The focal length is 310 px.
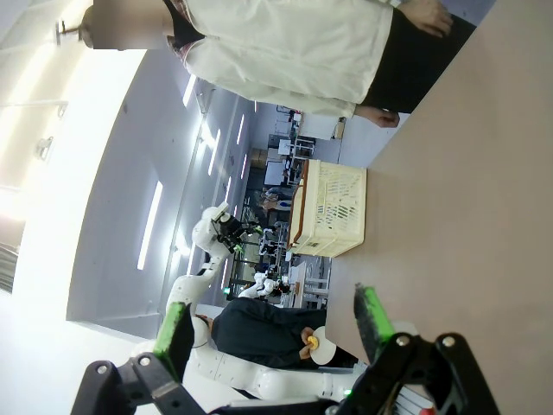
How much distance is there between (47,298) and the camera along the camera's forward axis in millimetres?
1952

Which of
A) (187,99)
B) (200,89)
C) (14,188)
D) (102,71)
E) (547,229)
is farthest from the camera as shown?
(200,89)

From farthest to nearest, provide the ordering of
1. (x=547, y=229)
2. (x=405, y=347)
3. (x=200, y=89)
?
(x=200, y=89), (x=547, y=229), (x=405, y=347)

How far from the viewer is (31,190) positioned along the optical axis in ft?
6.916

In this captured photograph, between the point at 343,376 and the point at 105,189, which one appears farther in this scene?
the point at 105,189

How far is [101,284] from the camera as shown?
2574 mm

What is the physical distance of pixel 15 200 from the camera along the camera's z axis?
203.7 centimetres

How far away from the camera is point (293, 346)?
189.4 centimetres

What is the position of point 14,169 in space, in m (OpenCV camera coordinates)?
(-2.299, -0.393, 2.035)

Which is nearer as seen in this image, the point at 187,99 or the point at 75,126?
the point at 75,126

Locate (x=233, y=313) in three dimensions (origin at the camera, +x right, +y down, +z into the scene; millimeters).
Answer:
(-289, 675, 2039)

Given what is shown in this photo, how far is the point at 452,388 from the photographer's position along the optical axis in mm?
76

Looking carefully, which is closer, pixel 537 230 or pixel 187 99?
pixel 537 230

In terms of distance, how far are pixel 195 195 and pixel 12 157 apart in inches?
113.81

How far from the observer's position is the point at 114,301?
9.236ft

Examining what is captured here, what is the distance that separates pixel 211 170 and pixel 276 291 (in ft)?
8.026

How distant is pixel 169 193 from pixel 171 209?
261mm

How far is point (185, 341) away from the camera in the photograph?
0.376 ft

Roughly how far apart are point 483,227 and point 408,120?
404 mm

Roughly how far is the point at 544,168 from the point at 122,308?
3.507 metres

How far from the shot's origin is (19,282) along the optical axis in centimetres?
187.6

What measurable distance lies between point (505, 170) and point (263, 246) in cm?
495.2

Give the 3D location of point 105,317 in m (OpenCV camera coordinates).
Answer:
(-1.673, 1.019, 2.643)
